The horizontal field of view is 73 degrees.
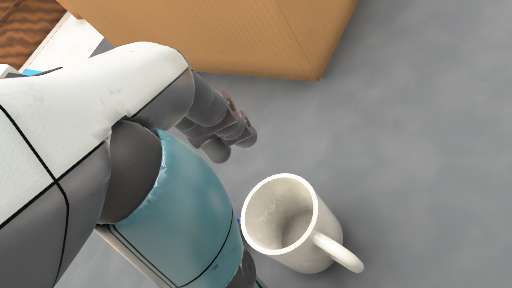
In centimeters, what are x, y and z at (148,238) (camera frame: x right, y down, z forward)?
(-3.0, 2.6, 9.7)

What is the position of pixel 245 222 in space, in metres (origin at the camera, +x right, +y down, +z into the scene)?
(-0.010, 0.073, 0.323)

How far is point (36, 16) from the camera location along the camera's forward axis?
1.214 meters

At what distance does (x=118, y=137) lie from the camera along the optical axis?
3.64 inches

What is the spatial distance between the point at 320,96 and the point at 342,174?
0.414ft

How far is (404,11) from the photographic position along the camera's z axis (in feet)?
1.575

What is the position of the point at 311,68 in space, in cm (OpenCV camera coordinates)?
(7.5, -10.3, 47.0)

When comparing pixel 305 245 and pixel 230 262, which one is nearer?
pixel 230 262

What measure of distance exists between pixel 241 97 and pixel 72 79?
0.466 meters

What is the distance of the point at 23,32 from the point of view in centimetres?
119.3

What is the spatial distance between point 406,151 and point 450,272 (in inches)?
5.04

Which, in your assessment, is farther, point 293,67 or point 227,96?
point 293,67

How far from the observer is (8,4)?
3.764 feet

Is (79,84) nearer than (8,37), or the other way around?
(79,84)

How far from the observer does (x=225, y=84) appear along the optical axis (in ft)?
1.934

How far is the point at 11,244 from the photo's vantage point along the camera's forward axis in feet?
0.205

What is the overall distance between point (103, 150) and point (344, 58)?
1.482 ft

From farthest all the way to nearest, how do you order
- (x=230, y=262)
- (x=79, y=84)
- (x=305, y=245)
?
(x=305, y=245) → (x=230, y=262) → (x=79, y=84)

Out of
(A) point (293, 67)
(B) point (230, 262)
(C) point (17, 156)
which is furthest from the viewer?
(A) point (293, 67)

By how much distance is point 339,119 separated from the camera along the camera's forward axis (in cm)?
44.0

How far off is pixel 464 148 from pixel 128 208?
0.354m

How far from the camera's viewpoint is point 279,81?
1.736ft
